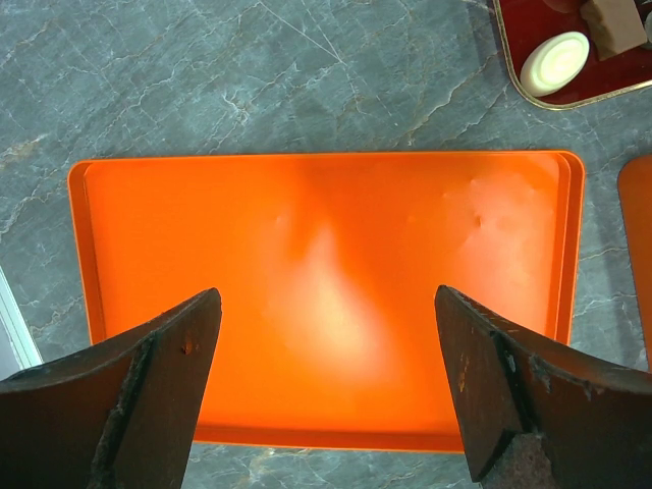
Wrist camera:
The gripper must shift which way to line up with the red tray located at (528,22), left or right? Right, I think.
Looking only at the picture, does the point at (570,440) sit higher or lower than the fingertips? The point at (570,440) is lower in the picture.
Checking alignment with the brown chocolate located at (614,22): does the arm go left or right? Right, that's it.
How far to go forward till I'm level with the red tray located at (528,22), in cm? It's 16.2 centimeters.
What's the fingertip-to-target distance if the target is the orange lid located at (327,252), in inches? Around 4.6 inches to the orange lid located at (327,252).
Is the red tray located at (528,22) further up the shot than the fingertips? Yes.
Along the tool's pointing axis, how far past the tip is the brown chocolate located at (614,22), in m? Around 0.143 meters forward.
